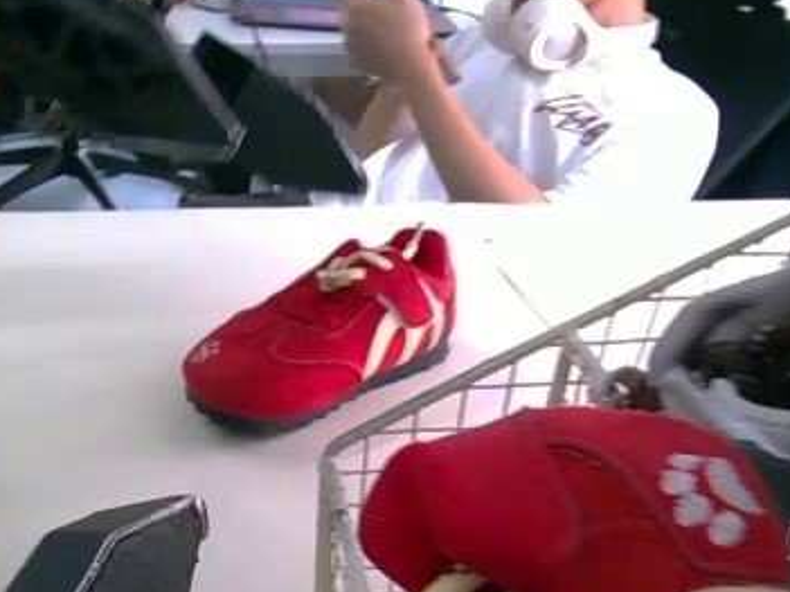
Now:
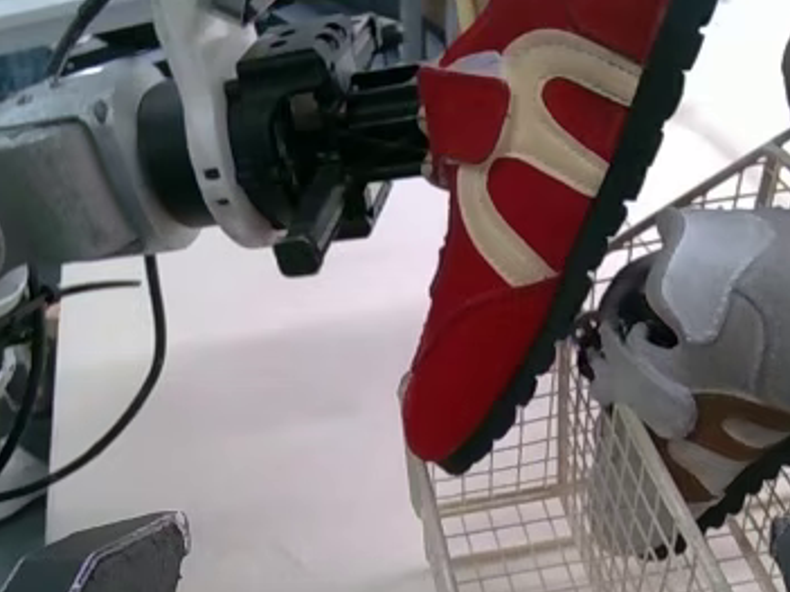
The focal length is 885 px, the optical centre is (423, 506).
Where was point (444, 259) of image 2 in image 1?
moved
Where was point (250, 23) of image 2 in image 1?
out of view
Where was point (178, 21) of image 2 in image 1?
out of view
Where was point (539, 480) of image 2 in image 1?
out of view
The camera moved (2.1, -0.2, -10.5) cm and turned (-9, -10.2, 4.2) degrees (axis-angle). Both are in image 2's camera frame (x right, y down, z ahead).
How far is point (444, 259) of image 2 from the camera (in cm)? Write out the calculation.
Same point in image 1: it moved, so can't triangulate
Depth by eye ≈ 24.3 cm
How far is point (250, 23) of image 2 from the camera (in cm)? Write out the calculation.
Same point in image 1: out of view, so can't triangulate
Depth by eye ≈ 26.4 cm
